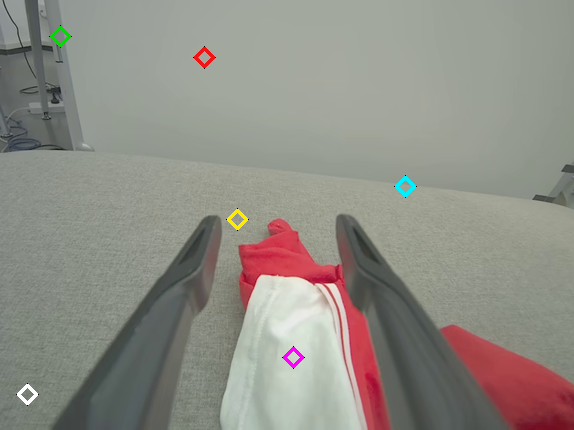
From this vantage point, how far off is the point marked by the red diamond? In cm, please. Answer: 55.4
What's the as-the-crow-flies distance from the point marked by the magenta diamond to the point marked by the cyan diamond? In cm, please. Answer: 40.5
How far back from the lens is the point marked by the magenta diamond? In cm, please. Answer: 16.8
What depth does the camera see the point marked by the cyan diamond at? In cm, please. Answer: 50.0
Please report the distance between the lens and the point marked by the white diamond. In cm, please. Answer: 15.5
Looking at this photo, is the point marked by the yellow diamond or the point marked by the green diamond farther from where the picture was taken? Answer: point marked by the green diamond
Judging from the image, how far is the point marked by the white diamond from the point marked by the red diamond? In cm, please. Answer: 57.7
